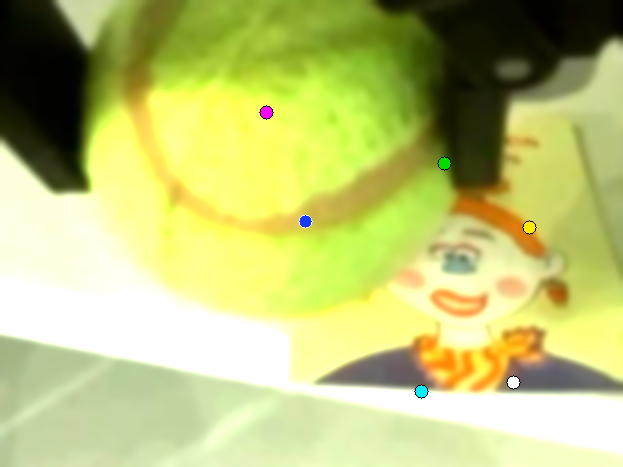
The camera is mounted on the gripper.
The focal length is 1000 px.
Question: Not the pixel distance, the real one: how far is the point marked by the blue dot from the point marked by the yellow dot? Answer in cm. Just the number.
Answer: 18.3

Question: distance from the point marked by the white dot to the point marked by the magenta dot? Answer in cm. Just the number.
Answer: 14.5

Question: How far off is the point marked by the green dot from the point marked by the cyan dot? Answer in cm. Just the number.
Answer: 11.8

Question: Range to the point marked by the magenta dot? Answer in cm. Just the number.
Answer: 15.0

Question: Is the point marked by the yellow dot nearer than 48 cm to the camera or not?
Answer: Yep

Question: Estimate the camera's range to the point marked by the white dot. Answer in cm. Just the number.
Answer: 26.7

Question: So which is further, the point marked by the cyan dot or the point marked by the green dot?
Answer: point marked by the cyan dot

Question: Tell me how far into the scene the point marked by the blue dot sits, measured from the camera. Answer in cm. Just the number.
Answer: 15.6

